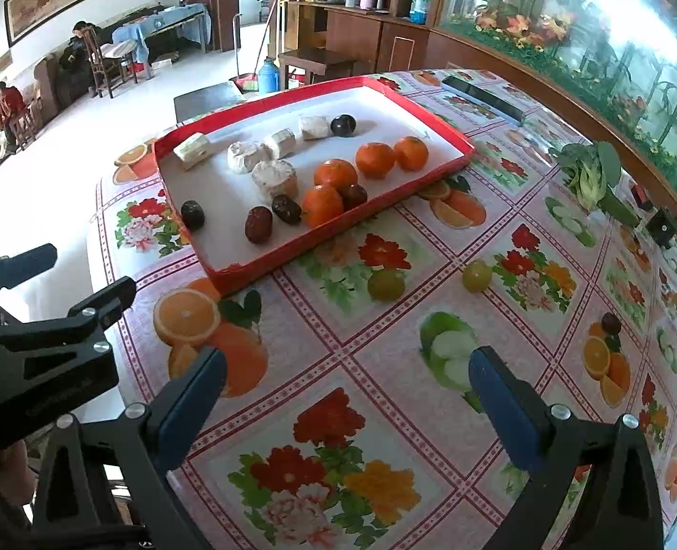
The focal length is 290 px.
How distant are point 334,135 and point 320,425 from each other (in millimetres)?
276

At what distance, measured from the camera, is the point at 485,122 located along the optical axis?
37.0 cm

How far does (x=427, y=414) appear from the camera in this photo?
15.9 cm

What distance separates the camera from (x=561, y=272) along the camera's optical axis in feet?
0.74

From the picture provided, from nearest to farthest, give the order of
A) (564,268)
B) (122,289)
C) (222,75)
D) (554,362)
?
(122,289)
(554,362)
(564,268)
(222,75)

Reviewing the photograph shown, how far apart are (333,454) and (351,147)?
0.27m

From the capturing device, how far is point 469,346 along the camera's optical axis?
0.18 m

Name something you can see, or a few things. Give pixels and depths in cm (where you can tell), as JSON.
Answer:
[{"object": "small dark fruit", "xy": [611, 323]}, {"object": "red tray", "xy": [290, 250], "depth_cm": 18.8}, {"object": "long dark bar", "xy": [486, 95], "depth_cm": 41.6}, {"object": "leafy green vegetable", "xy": [589, 173], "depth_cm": 27.7}, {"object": "dark plum", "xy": [343, 125], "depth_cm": 27.7}, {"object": "small black box", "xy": [662, 228]}]

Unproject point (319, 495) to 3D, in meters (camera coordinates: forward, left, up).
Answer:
(0.126, 0.011, -0.120)

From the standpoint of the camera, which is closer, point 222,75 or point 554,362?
point 554,362

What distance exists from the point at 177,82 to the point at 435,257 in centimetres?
300.4

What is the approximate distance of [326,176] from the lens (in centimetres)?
22.1

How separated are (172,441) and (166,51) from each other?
431.9 cm

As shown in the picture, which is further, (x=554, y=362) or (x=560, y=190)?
(x=560, y=190)

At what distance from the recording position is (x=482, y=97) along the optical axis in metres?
0.41

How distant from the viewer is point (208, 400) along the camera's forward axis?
3.47 inches

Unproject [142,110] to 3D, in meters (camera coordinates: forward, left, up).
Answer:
(1.737, 1.636, 1.343)

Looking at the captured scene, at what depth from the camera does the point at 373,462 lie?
0.14m
